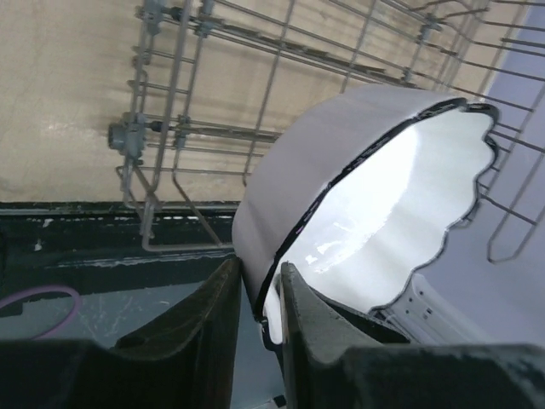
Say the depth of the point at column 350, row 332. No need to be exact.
Approx. 3 in.
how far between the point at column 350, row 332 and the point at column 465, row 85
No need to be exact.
Approx. 26 in.
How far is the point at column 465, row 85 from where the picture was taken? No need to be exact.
Approx. 24 in.
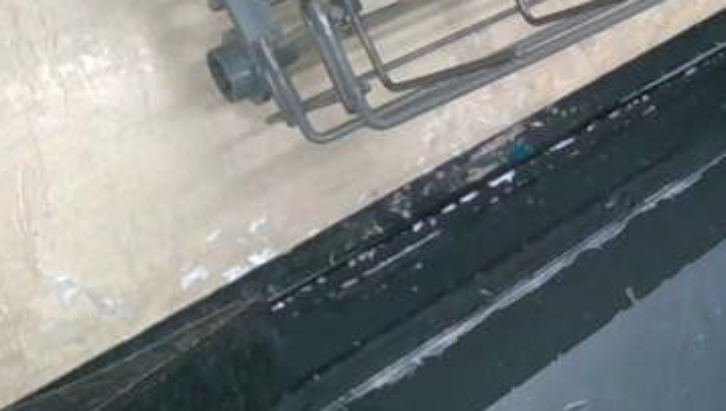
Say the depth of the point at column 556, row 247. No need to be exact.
Approx. 20 in.
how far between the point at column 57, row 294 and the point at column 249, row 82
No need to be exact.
Approx. 5 in.
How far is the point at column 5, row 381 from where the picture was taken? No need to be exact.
Approx. 16 in.
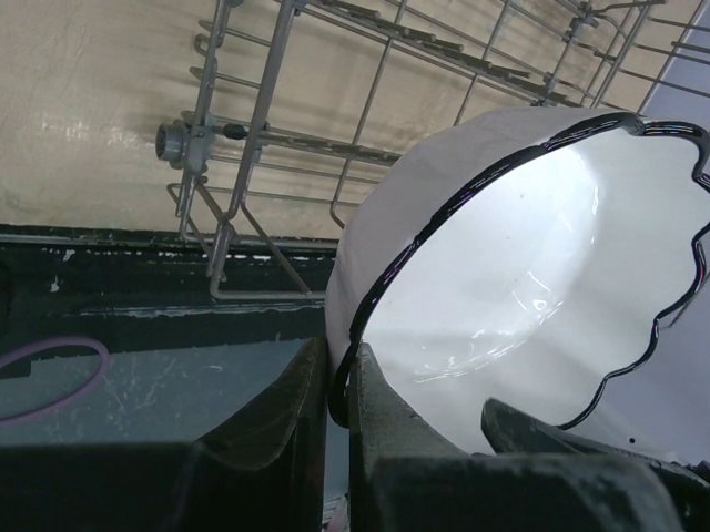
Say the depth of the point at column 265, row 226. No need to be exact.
Approx. 18 in.
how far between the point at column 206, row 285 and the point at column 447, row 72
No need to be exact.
Approx. 12 in.
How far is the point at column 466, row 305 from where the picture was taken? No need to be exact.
Approx. 7 in.
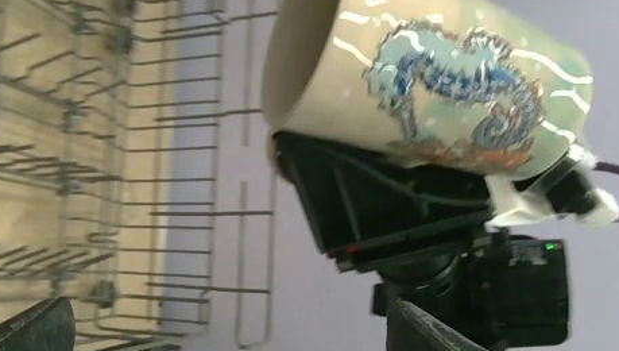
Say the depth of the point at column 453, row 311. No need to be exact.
Approx. 16 in.
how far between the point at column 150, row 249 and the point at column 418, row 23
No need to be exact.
Approx. 26 in.
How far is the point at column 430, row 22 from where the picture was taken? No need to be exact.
Approx. 10 in.
